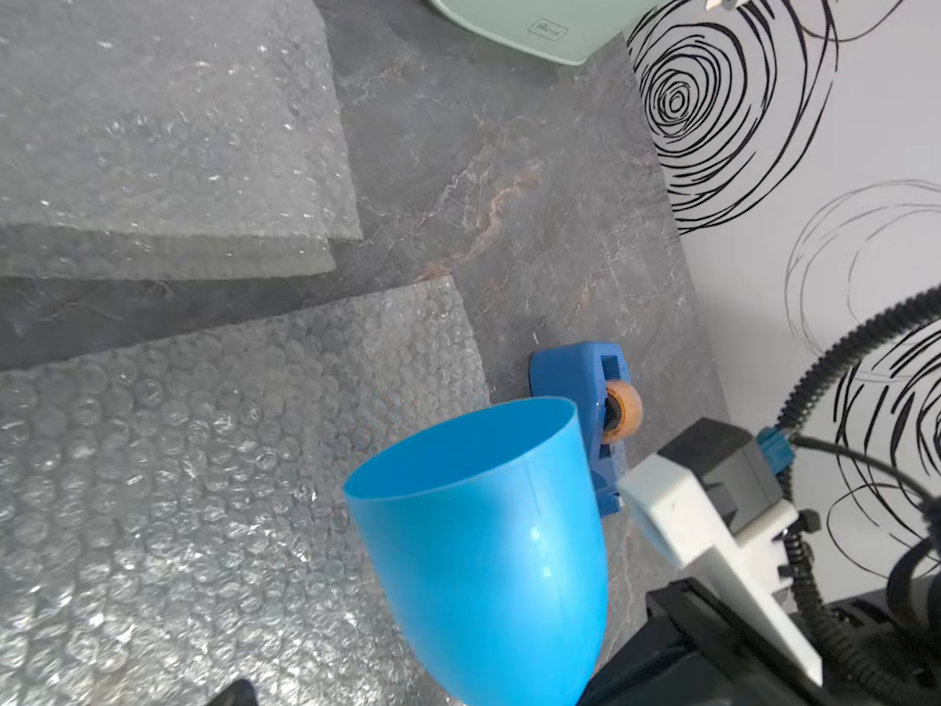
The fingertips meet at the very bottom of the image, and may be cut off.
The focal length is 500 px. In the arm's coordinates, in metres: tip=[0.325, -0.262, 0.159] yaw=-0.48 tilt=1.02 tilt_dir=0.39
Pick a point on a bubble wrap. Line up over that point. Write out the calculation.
Bubble wrap: at (67, 541)
Where the gripper would land: (213, 616)
Gap right in the image ≈ -0.049 m
Gap up in the image ≈ 0.026 m
Image right, in the arm's axes = (cos(yaw), sin(yaw)) = (cos(-0.48), sin(-0.48)) = (0.887, -0.462)
Image up, in the arm's axes = (-sin(yaw), cos(yaw)) = (0.462, 0.887)
Move = gap right * image right + gap up * image up = -0.049 * (0.887, -0.462) + 0.026 * (0.462, 0.887) = (-0.031, 0.046) m
New position = tip + move = (0.325, -0.262) + (-0.031, 0.046) = (0.294, -0.216) m
Length of the move = sqrt((-0.031)^2 + 0.046^2) = 0.055 m
Lined up before moving (within 0.02 m)? 0.055 >= 0.02, so no
